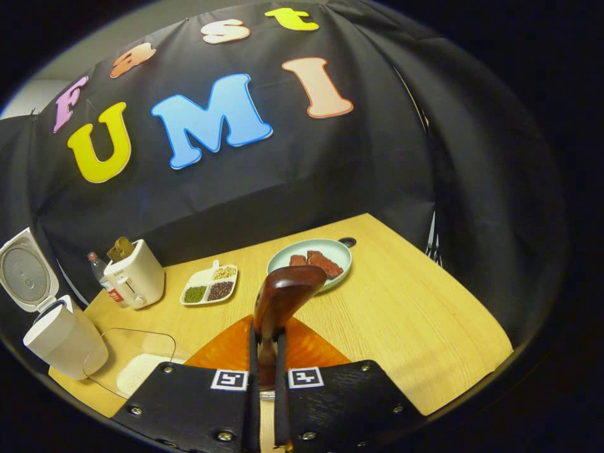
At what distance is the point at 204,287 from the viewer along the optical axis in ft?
1.50

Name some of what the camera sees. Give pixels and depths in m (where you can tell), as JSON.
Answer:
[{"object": "small bottle", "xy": [99, 268], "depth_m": 0.346}, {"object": "white rice cooker", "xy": [62, 340]}, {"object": "pale plate", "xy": [339, 251], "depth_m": 0.459}, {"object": "white toaster", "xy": [134, 280], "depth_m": 0.378}, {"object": "dark wooden spoon", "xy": [285, 292], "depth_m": 0.082}]

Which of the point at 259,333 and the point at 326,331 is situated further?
the point at 326,331

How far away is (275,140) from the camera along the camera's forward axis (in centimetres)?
55.3

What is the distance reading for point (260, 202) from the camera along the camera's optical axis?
607 millimetres

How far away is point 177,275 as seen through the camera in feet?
1.82

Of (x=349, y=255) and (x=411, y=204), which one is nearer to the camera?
(x=349, y=255)

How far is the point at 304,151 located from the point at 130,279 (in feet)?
2.12

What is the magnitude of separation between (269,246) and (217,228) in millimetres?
184

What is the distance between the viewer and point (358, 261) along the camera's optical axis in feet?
1.44

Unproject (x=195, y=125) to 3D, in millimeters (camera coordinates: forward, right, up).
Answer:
(487, -310, 360)

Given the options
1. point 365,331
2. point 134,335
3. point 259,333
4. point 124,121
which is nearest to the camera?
point 259,333

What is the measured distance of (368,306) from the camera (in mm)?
312

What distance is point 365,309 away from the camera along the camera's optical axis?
0.31 metres

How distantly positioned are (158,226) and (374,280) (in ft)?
2.22

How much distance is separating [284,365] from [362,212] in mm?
650

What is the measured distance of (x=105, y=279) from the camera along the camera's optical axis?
0.35m

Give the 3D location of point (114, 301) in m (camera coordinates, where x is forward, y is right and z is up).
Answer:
(0.443, -0.663, -0.317)
